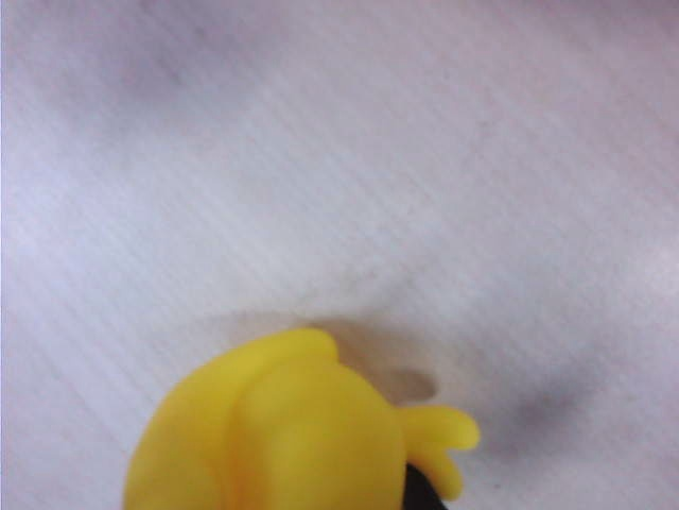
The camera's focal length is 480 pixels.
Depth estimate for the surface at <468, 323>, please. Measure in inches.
3.9 in
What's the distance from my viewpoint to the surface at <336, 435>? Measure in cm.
7.7 cm
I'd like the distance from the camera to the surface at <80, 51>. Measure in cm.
9.9 cm
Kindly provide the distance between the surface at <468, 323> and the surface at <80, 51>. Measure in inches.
3.8 in
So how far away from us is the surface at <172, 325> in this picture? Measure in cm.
11.0 cm
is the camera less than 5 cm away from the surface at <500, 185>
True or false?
False
